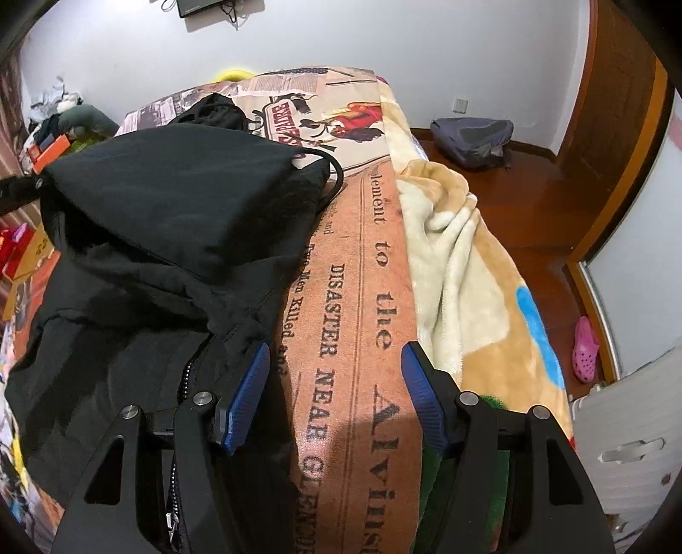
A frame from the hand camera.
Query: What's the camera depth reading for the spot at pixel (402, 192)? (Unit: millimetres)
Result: Approx. 224 millimetres.
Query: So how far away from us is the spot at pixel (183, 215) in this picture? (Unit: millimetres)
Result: Approx. 129 millimetres.
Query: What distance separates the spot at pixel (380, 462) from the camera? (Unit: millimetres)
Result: Approx. 91 millimetres.
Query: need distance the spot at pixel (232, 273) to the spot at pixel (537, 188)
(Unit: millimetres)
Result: Approx. 1646 millimetres.
